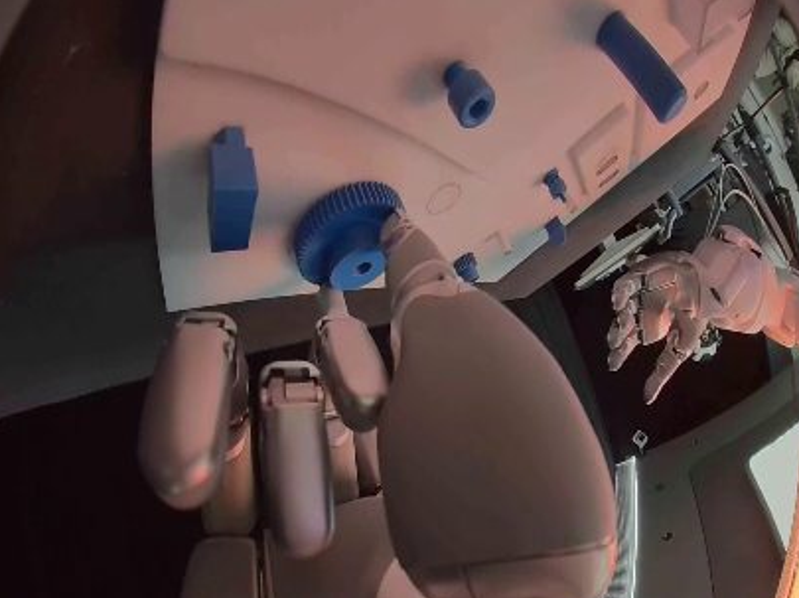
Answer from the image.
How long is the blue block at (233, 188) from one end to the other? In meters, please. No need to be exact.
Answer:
Probably 0.03 m.
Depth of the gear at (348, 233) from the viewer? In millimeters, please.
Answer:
Roughly 111 mm from the viewpoint.
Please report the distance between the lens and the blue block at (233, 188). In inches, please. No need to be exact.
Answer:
Roughly 2 in.
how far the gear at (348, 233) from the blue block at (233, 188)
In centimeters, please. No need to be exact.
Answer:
It's about 6 cm.
